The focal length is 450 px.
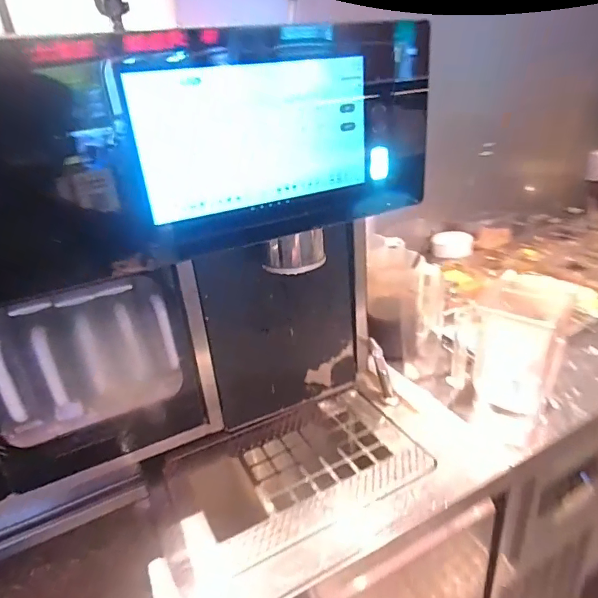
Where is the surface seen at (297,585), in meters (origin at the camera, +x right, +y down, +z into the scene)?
(-0.002, 0.390, 0.618)

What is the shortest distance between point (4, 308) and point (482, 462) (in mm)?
804

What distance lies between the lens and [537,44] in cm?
198.8

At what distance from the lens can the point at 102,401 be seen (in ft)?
2.565

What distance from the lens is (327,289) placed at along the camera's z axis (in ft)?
2.867

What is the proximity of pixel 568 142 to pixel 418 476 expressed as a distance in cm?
180.7

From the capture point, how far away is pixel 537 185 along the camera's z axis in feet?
6.556

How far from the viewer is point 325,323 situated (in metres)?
0.901

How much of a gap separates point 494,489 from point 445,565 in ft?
2.169

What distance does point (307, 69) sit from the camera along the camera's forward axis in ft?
1.758

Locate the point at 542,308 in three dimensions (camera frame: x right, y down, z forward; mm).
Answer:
(490, 20, 912)

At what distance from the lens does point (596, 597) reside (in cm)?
124.0

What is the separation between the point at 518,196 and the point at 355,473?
1.724 meters

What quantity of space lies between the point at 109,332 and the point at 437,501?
1.972ft

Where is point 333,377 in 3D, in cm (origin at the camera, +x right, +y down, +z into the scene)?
(7.2, 16.4, 95.2)

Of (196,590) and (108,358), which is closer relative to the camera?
(196,590)

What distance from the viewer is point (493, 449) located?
811 millimetres

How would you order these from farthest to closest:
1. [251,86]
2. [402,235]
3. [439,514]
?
[402,235] > [439,514] > [251,86]

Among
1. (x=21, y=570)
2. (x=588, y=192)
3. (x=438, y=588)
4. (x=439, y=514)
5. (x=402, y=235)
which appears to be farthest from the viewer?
(x=588, y=192)

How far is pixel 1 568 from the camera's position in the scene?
39.77 inches

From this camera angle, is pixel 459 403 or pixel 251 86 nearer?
pixel 251 86

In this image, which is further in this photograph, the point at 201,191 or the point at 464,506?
the point at 464,506

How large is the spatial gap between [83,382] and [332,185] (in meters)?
0.525
